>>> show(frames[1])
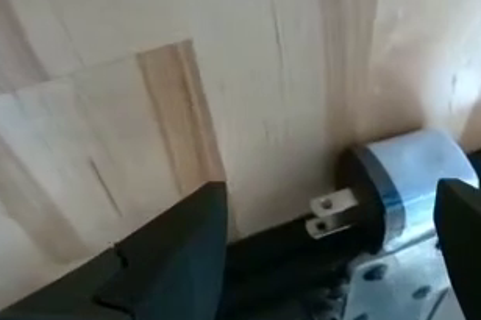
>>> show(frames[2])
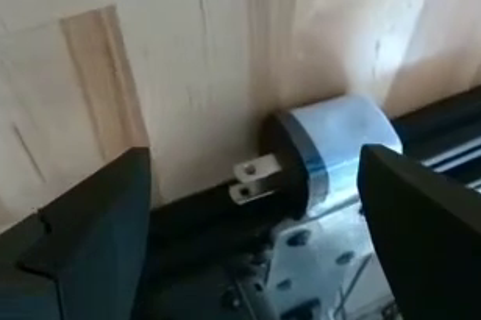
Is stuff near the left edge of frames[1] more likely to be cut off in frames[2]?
yes
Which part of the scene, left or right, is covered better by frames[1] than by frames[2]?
left
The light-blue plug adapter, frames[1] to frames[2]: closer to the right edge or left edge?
left edge
